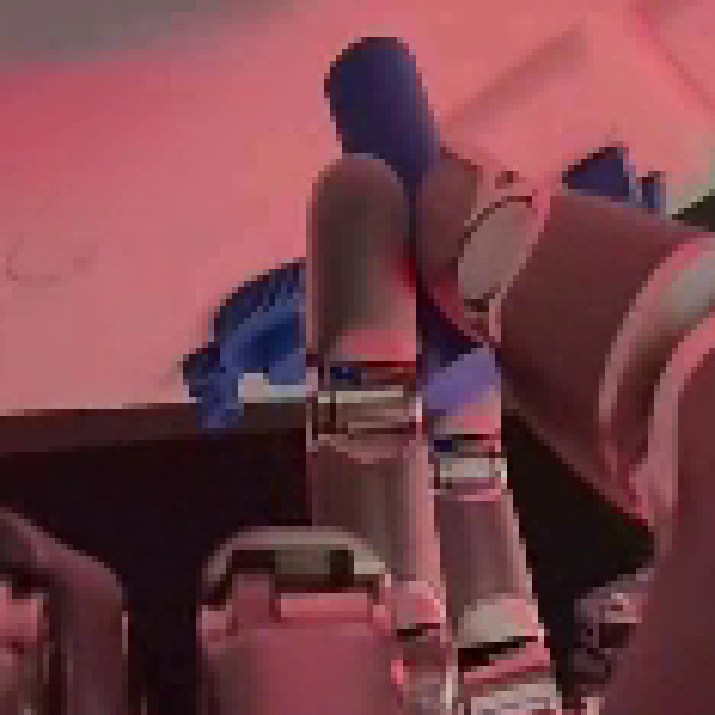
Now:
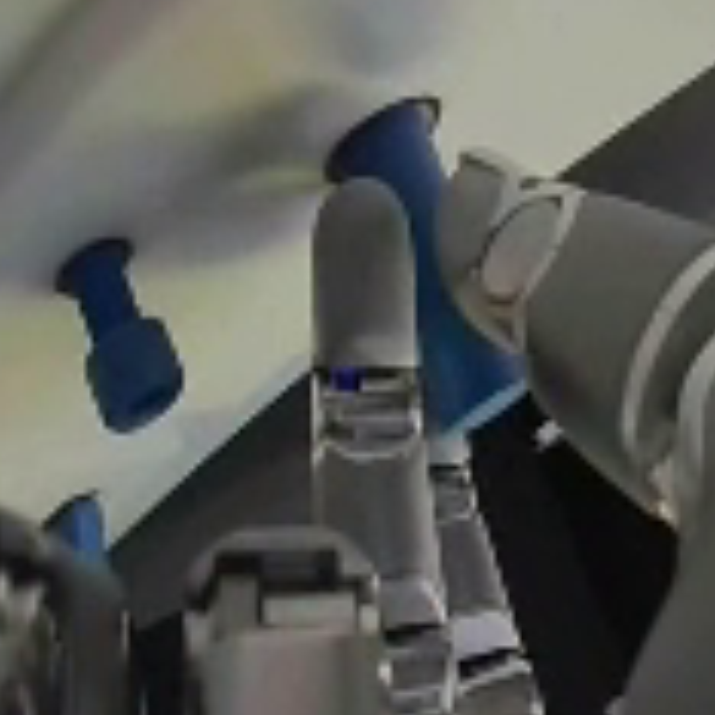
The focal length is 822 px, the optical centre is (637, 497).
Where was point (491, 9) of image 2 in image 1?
out of view
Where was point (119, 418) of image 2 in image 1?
out of view
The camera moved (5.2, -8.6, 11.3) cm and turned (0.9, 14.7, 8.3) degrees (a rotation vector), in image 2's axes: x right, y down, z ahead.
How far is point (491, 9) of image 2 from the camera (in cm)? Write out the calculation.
Same point in image 1: out of view, so can't triangulate
Depth ~ 12.6 cm
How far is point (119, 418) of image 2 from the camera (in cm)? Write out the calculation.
Same point in image 1: out of view, so can't triangulate
Depth ~ 10.1 cm
